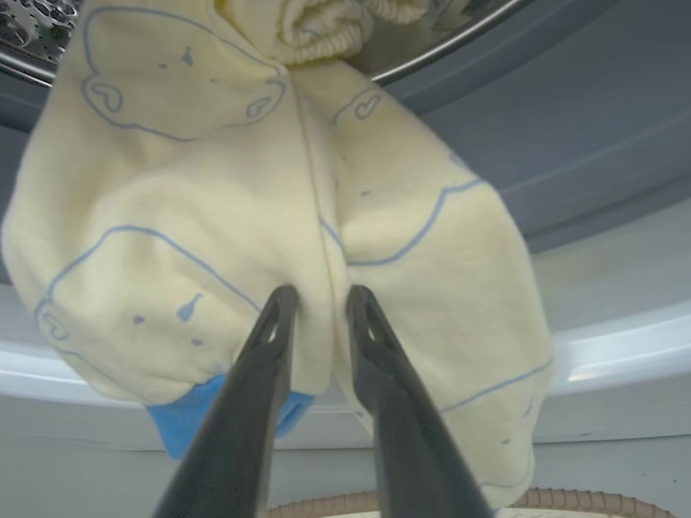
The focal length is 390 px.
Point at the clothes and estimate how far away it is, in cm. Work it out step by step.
Position in the image: (197, 280)
Edges: (20, 167), (525, 246)
Size in pixels = √((525 − 20)² + (246 − 167)²) = 511 px
Real size ≈ 12.8 cm
Depth = focal length × real size ÷ size in pixels = 390 × 12.8 ÷ 511 = 9.8 cm
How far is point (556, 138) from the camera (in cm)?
8.9
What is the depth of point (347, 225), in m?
0.097
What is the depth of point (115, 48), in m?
0.119
